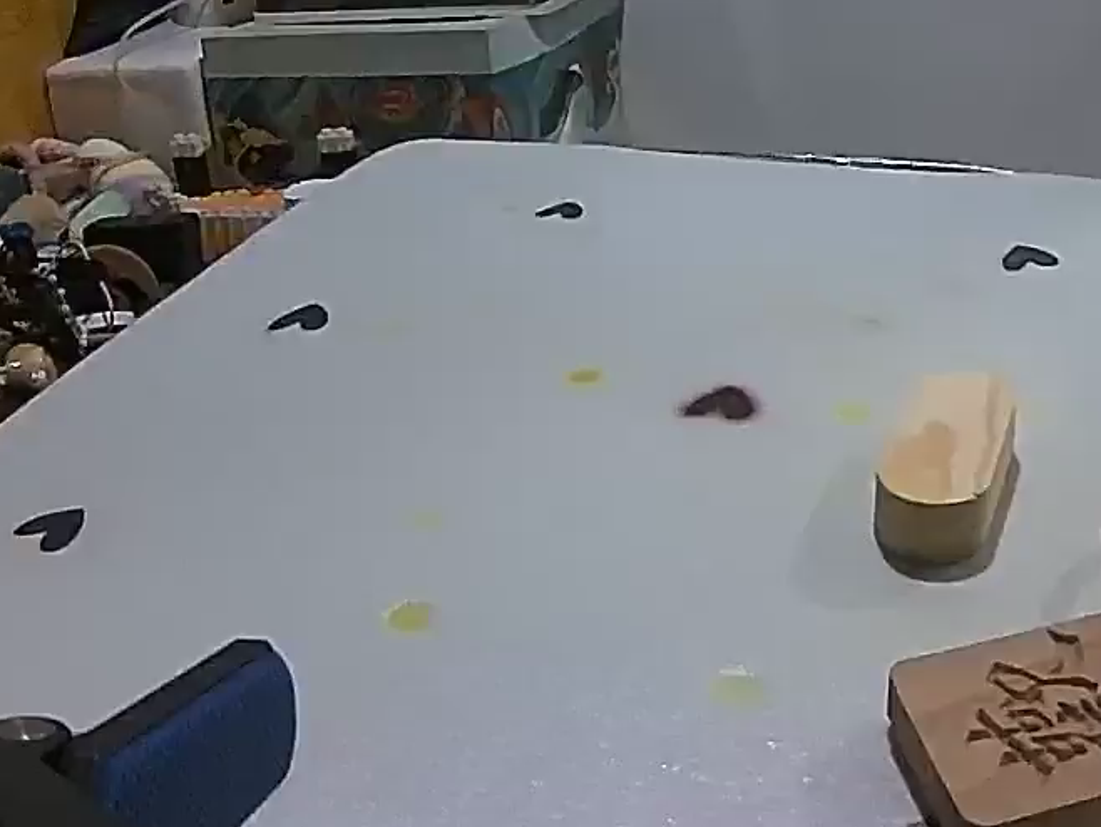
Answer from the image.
Question: Find the depth of the oval wooden block near 946,466. No need to be exact.
Answer: ~41cm

Question: Could you tell me the width of the oval wooden block near 946,466? No need to be exact.
Answer: ~4cm

Question: Tell me the distance between the camera and the square wooden coaster near 1003,730. No need to be exact.
Answer: ~31cm

Question: Using depth, how far is the oval wooden block near 946,466 from the square wooden coaster near 1003,730? No need to be exact.
Answer: ~12cm

